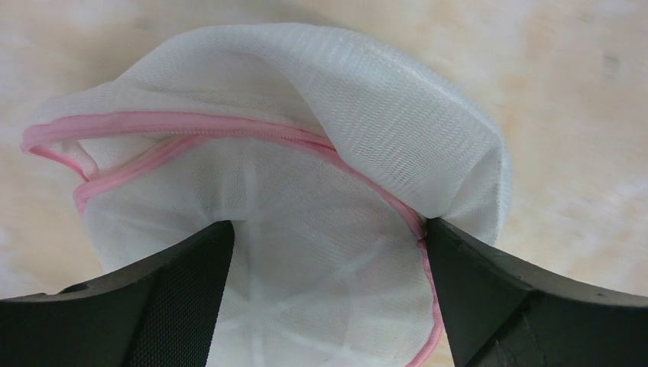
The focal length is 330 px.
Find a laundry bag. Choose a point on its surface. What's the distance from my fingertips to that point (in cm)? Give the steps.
Where the fingertips would meet: at (329, 226), depth ≈ 14.9 cm
Laundry bag: at (277, 128), depth ≈ 13.2 cm
Ahead = object depth − fingertip depth = 13.2 − 14.9 = -1.7 cm
Right of the fingertips ≈ -2.1 cm
Down from the fingertips ≈ -4.1 cm
Distance = √(ahead² + right² + down²) = √((-1.7)² + (-2.1)² + (-4.1)²) = 4.9 cm
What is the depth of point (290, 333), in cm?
16.4
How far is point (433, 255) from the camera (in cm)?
13.6
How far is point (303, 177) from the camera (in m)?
0.14
